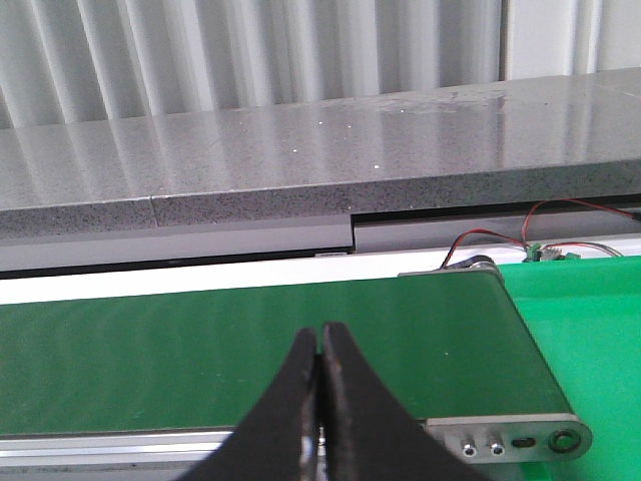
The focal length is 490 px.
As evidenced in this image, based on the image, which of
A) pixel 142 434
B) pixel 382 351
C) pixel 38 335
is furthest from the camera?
pixel 38 335

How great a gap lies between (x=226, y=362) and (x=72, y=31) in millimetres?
943

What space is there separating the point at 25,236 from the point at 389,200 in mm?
435

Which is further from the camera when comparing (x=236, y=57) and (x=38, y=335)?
(x=236, y=57)

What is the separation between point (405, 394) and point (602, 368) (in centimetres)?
18.9

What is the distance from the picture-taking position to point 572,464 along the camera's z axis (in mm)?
299

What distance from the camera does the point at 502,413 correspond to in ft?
0.83

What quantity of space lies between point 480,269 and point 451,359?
110mm

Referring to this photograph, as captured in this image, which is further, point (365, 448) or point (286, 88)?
point (286, 88)

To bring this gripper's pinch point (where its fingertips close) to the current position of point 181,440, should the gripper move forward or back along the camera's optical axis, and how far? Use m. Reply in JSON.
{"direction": "forward", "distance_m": 0.152}

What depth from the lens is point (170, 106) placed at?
3.396 feet

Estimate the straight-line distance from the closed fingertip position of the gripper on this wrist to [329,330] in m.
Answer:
0.01

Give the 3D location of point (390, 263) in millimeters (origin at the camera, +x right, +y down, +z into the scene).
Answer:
(83, 39, 558)

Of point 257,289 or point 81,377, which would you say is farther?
point 257,289

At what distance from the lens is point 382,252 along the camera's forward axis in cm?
58.9

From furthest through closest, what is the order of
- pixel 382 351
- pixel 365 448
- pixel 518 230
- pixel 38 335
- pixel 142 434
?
pixel 518 230 > pixel 38 335 > pixel 382 351 > pixel 142 434 > pixel 365 448

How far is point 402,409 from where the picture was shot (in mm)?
78

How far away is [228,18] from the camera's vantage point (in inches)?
38.06

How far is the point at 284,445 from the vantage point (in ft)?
0.22

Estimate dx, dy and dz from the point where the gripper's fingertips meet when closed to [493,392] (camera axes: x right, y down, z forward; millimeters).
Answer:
(92, 57, 153)

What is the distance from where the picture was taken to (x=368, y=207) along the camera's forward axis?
0.55 m

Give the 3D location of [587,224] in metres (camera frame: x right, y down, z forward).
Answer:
(0.306, -0.004, 0.563)

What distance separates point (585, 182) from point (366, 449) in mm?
537

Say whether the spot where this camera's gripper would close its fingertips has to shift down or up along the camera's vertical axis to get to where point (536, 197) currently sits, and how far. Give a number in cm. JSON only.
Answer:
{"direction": "up", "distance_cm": 6.5}

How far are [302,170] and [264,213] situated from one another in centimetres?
7.6

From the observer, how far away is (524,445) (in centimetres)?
25.2

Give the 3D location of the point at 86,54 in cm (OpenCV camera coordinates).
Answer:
(-47.3, -35.8, 102.2)
